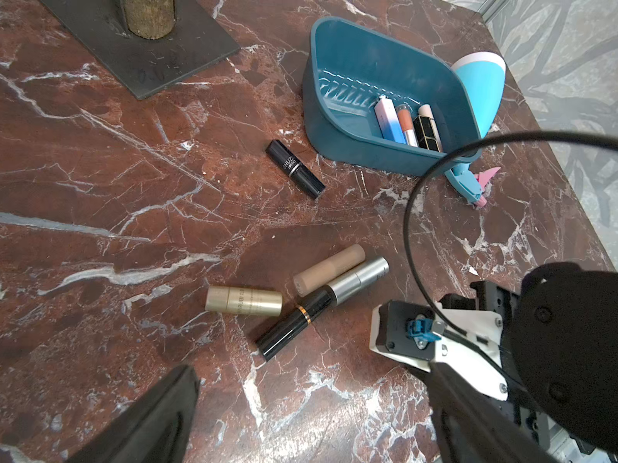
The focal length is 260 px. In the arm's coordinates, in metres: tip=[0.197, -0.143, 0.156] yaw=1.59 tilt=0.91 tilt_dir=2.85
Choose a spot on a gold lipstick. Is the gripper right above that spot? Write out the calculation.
Gold lipstick: at (243, 305)
Where the gripper would land: (246, 357)
Error right in the picture ≈ -0.008 m
Error up in the picture ≈ 0.038 m
Picture right, in the arm's axes = (cos(yaw), sin(yaw)) = (cos(1.59), sin(1.59)) = (-0.019, 1.000)
Picture up, in the arm's axes = (-sin(yaw), cos(yaw)) = (-1.000, -0.019)
Move = error right × picture right + error up × picture up = -0.008 × (-0.019, 1.000) + 0.038 × (-1.000, -0.019) = (-0.038, -0.009) m
New position = tip + move = (0.197, -0.143) + (-0.038, -0.009) = (0.159, -0.152) m
Length of the move = √((-0.038)² + (-0.009)²) = 0.039 m
Lined up (within 0.02 m)? 0.039 ≥ 0.02, so no
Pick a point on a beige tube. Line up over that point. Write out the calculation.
Beige tube: at (329, 272)
Where the gripper would land: (246, 357)
Error right in the picture ≈ 0.072 m
Error up in the picture ≈ 0.072 m
Picture right, in the arm's axes = (cos(yaw), sin(yaw)) = (cos(1.59), sin(1.59)) = (-0.019, 1.000)
Picture up, in the arm's axes = (-sin(yaw), cos(yaw)) = (-1.000, -0.019)
Move = error right × picture right + error up × picture up = 0.072 × (-0.019, 1.000) + 0.072 × (-1.000, -0.019) = (-0.073, 0.071) m
New position = tip + move = (0.197, -0.143) + (-0.073, 0.071) = (0.124, -0.072) m
Length of the move = √((-0.073)² + 0.071²) = 0.102 m
Lined up before the move (within 0.02 m)? 0.102 ≥ 0.02, so no
